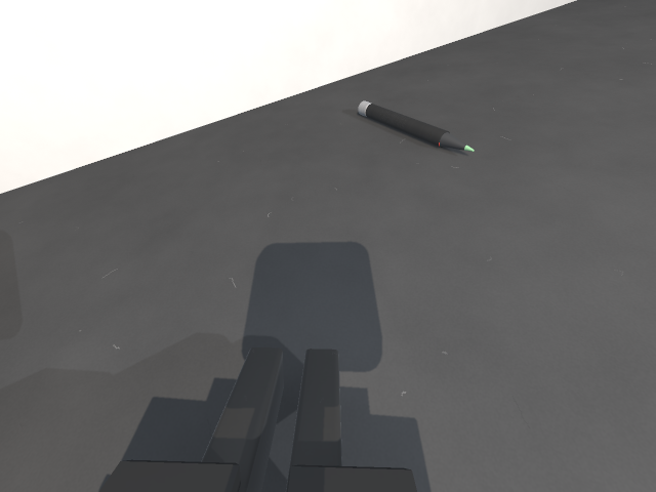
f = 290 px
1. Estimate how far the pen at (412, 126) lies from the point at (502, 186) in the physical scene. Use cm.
Estimated: 7.0 cm.
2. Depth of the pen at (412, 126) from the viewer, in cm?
The pen at (412, 126) sits about 18.8 cm away.
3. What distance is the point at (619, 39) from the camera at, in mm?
Maybe 285 mm.
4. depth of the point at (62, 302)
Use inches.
That's 5.0 in.
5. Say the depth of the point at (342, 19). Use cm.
About 38.7 cm from the camera.
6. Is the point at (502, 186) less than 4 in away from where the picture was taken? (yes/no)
No.
